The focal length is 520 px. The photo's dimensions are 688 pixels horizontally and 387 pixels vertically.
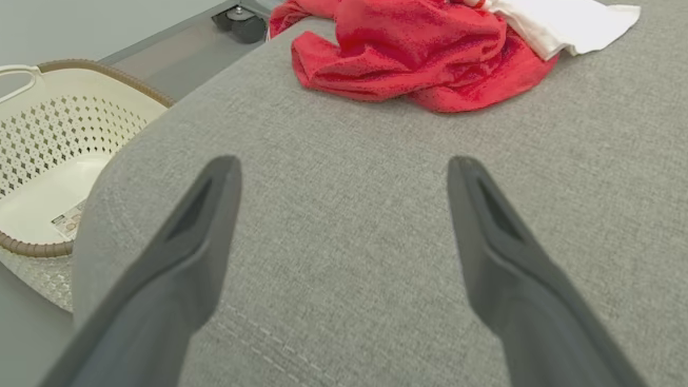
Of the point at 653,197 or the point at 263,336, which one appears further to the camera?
the point at 653,197

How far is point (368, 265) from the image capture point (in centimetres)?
22.2

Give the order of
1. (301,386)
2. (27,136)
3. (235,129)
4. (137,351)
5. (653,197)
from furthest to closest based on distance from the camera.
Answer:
(27,136)
(235,129)
(653,197)
(301,386)
(137,351)

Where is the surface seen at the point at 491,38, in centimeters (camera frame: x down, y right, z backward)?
(-8.5, 8.1, -27.8)

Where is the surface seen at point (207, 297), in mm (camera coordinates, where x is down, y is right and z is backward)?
(17, -22, -85)

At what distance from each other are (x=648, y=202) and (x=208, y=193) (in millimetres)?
219

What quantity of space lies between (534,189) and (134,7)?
2.400ft

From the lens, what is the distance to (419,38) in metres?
0.255

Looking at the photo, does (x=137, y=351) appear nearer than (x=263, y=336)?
Yes

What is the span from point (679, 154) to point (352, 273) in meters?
0.177

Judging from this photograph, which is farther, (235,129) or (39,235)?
(39,235)

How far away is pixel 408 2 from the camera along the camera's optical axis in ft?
0.818

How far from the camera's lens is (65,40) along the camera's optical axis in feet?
2.302

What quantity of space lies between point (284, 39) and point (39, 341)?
411 millimetres

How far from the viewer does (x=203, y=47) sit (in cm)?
98.9

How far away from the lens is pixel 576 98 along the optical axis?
289 millimetres

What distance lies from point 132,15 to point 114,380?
2.718ft

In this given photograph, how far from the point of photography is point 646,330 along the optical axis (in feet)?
0.661

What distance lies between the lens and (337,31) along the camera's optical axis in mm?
281

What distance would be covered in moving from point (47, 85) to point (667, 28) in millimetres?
675

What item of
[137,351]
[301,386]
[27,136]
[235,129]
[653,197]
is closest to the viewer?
[137,351]

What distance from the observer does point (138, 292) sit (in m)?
0.073

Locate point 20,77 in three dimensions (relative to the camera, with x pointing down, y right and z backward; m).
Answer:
(-0.147, -0.411, -0.627)
